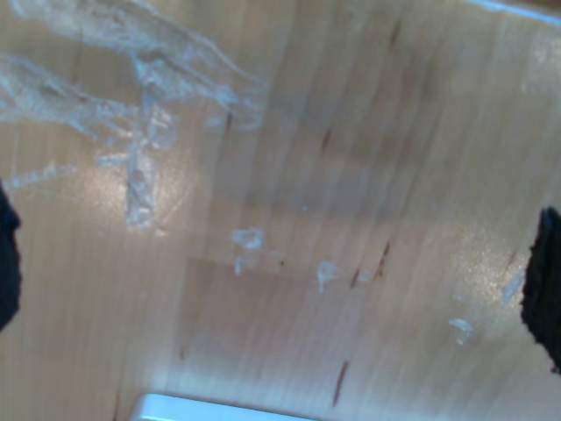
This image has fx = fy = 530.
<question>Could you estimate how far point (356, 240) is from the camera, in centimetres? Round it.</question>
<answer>12 centimetres</answer>
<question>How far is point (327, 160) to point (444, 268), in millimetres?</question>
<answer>37 millimetres</answer>
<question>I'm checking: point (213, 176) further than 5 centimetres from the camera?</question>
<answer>Yes</answer>
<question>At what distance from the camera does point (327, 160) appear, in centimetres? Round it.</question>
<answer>11 centimetres</answer>
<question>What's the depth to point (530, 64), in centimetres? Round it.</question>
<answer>10 centimetres</answer>
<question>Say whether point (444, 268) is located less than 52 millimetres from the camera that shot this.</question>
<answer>No</answer>
